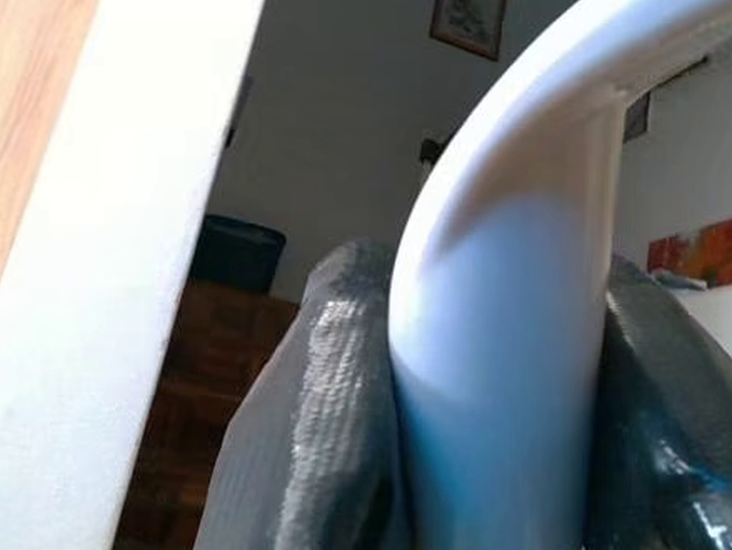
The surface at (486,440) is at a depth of 64 mm.
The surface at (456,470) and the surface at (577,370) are 15 mm apart.
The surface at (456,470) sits 66 mm from the camera.
